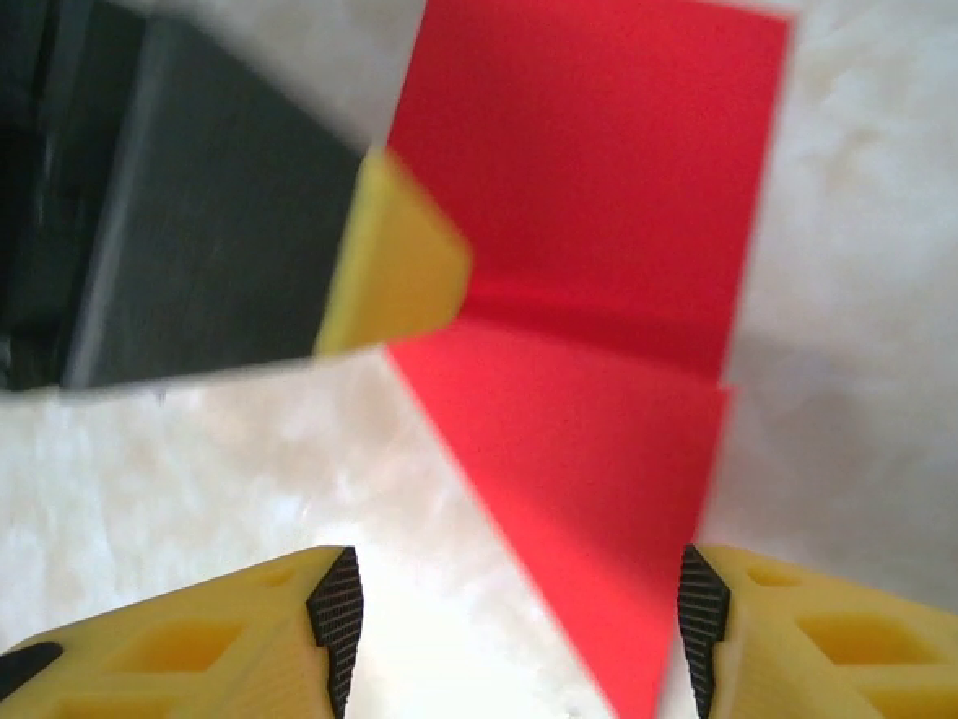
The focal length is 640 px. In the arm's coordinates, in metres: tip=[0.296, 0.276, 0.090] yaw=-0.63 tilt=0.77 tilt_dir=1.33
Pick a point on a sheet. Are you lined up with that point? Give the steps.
Sheet: pixel (600, 217)
Going straight down, the gripper lands at: (622, 544)
Gap right in the picture ~ -0.002 m
Gap up in the picture ~ 0.089 m
Picture right, in the arm's axes = (cos(yaw), sin(yaw)) = (cos(-0.63), sin(-0.63)) = (0.808, -0.589)
Picture up, in the arm's axes = (-sin(yaw), cos(yaw)) = (0.589, 0.808)
Move = gap right * picture right + gap up * picture up = -0.002 * (0.808, -0.589) + 0.089 * (0.589, 0.808) = (0.051, 0.073) m
Goal = tip + move = (0.296, 0.276) + (0.051, 0.073) = (0.347, 0.349) m
Distance to move = sqrt(0.051**2 + 0.073**2) = 0.089 m
Lined up (within 0.02 m)? 0.089 >= 0.02, so no
